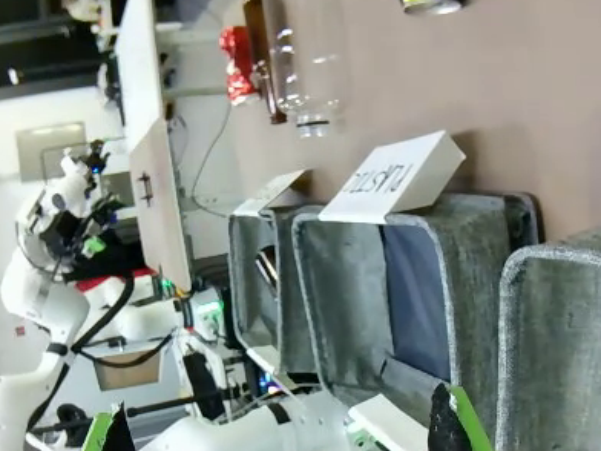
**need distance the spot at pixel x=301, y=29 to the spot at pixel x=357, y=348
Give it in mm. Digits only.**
437

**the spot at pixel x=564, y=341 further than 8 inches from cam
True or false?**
true

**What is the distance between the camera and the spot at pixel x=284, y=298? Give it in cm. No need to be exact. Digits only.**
68

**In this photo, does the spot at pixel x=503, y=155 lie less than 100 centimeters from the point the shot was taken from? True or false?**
true

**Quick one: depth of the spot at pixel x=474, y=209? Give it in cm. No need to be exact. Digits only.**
43

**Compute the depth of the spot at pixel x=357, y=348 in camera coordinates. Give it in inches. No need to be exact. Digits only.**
26

